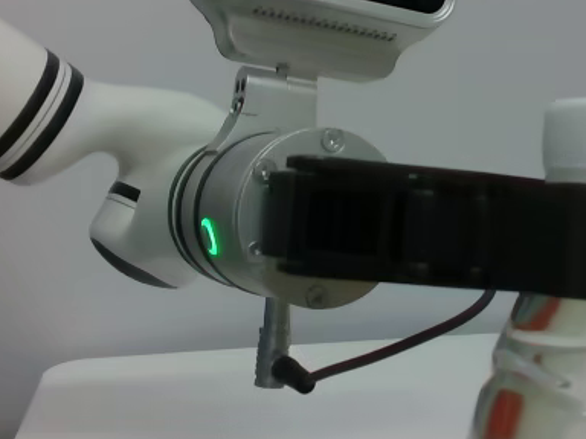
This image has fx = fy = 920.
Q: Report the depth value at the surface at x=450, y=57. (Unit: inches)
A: 29.0 inches
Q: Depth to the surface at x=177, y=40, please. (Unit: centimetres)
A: 72.7 centimetres
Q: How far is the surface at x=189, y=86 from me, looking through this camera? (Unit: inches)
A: 29.0 inches
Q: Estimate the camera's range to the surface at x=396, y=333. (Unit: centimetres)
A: 79.6 centimetres
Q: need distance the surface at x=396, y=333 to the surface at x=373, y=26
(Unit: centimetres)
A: 53.7 centimetres
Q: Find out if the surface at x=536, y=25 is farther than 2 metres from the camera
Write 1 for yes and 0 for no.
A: 0
